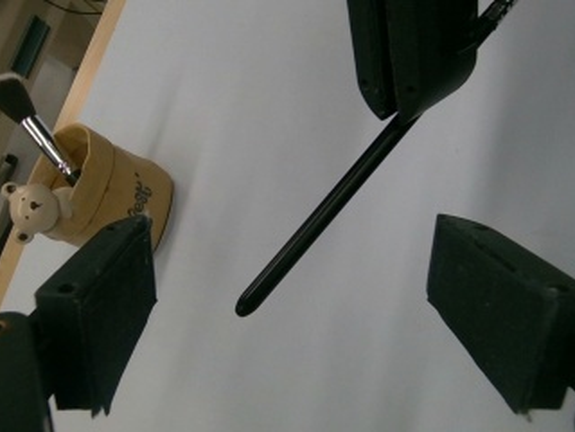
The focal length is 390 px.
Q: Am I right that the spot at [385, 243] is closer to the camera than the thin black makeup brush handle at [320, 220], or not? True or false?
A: false
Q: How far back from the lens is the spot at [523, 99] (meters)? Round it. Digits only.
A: 0.19
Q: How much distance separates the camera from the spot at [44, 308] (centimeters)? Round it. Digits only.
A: 6
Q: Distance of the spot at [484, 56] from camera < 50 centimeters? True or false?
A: true
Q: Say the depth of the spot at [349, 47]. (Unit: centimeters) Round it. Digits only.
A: 26
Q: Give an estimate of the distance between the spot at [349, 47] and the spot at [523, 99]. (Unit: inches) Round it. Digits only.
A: 4
